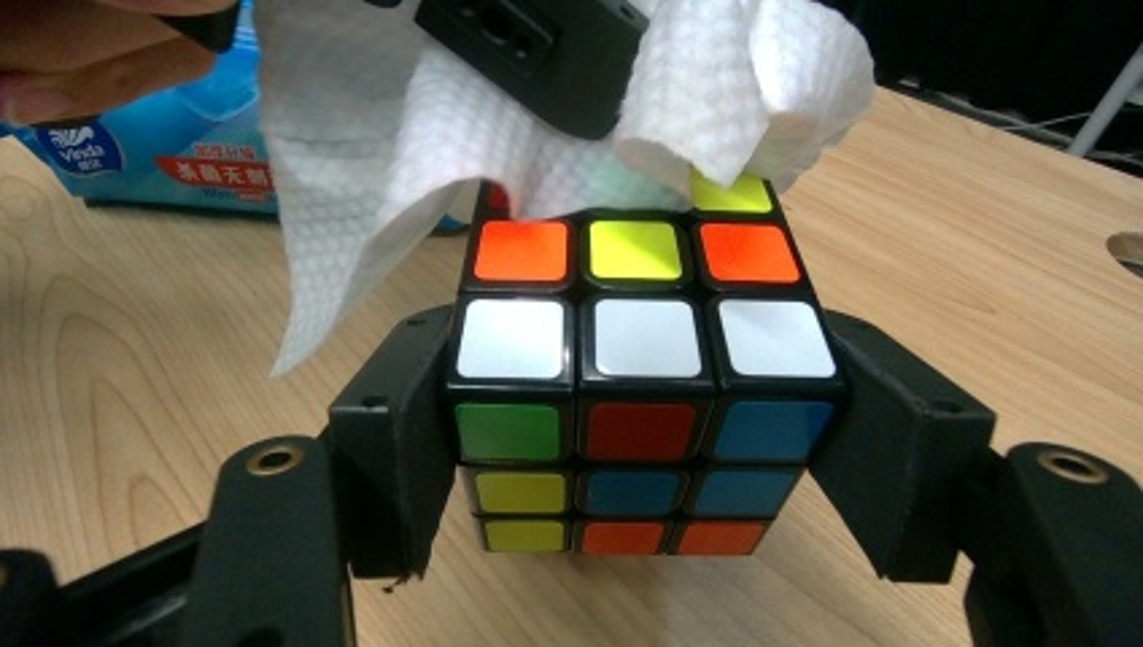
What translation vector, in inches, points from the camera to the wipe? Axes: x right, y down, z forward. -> (-1.1, -1.2, 4.1)
